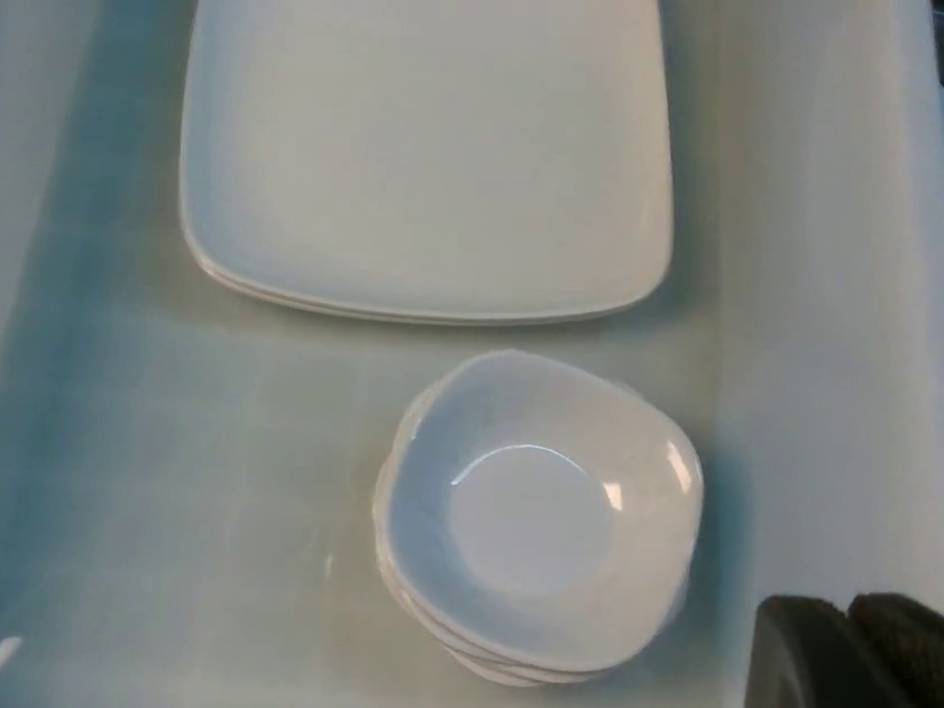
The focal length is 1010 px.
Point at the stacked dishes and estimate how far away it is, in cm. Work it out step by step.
Location: (535, 509)
Opposite edges: (384, 463), (686, 586)
Span in the image = √((686 − 384)² + (586 − 463)²) = 326 px
Actual span ≈ 13.0 cm
Depth = focal length × actual span / span in the image = 1010 × 13.0 / 326 = 40.3 cm
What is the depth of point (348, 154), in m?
0.484
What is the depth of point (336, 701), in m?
0.419
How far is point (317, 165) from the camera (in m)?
0.479
